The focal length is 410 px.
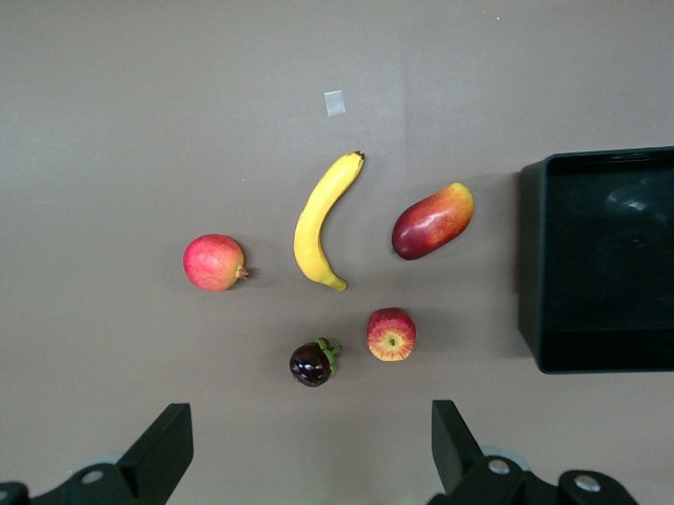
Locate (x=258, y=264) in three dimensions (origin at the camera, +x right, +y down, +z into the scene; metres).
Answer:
(-0.118, 0.011, 0.588)

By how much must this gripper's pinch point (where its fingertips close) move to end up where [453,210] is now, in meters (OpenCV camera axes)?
(0.148, -0.119, 0.333)

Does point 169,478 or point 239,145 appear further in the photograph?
point 239,145

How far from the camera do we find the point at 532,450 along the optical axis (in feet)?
2.007

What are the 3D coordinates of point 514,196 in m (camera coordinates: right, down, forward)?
(0.234, -0.082, 0.546)

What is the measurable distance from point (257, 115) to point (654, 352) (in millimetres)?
588

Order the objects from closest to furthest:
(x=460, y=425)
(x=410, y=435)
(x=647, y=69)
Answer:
(x=460, y=425), (x=647, y=69), (x=410, y=435)

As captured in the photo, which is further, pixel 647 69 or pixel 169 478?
pixel 647 69

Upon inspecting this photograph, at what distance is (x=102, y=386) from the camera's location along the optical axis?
2.106 ft

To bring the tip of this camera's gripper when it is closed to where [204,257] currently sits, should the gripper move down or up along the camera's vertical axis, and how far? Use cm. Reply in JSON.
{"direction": "up", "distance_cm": 6.2}

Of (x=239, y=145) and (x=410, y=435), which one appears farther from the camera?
(x=410, y=435)

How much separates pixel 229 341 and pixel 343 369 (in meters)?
0.177

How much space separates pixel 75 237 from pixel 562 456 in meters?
0.799

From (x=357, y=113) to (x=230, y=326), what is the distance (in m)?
0.356

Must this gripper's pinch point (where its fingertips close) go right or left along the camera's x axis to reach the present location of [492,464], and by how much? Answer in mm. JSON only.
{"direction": "right", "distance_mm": 50}

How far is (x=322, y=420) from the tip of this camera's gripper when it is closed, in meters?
0.499

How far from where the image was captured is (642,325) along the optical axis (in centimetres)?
56.5

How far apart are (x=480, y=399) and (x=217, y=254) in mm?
431

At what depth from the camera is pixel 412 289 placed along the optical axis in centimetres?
57.9

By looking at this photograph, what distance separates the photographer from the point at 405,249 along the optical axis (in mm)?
522

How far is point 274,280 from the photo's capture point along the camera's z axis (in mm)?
590

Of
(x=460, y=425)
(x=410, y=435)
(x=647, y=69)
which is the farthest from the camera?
(x=410, y=435)

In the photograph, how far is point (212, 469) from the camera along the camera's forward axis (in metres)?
0.657

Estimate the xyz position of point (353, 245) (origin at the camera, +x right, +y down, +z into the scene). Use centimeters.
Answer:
(1.8, -1.6, 57.3)

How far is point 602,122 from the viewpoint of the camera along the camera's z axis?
1.709 ft

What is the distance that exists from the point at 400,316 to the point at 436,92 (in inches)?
11.71

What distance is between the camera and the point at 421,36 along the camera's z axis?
1.696 feet
